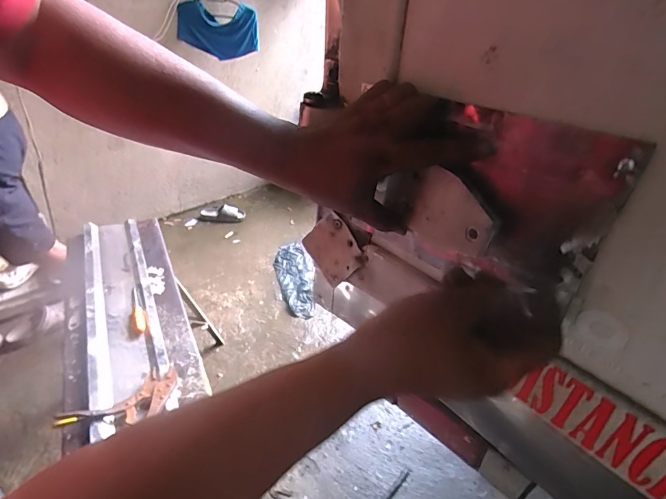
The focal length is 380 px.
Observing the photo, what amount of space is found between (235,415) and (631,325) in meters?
0.30

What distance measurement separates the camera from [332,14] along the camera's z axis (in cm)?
39.6

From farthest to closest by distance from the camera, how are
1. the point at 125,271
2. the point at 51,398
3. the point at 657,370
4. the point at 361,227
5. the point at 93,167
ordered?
the point at 93,167
the point at 51,398
the point at 125,271
the point at 361,227
the point at 657,370

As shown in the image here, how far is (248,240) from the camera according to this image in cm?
204.3

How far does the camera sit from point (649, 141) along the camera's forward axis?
0.25m

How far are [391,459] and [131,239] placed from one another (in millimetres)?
1066

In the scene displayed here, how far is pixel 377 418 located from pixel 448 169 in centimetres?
116.2

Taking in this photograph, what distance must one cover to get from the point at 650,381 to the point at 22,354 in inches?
70.65

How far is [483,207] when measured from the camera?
0.33m

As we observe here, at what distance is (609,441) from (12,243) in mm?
1514

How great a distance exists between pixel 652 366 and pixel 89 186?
6.934 feet

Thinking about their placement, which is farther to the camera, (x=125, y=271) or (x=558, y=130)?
(x=125, y=271)

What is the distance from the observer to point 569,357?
13.26 inches

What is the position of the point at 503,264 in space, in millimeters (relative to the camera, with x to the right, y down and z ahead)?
(154, 13, 347)

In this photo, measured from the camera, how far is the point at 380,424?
1291 millimetres

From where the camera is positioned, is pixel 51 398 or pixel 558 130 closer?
pixel 558 130

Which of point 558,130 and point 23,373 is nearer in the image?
point 558,130

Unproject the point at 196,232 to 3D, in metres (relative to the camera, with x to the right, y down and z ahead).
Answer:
(-0.731, -0.093, 2.053)

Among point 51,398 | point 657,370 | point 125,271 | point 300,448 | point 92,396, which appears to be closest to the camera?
point 300,448

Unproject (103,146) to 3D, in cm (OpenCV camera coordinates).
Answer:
(-108.9, -48.8, 182.0)

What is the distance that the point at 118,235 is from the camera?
1.23 m

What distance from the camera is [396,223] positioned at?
384mm

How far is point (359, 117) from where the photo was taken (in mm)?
346
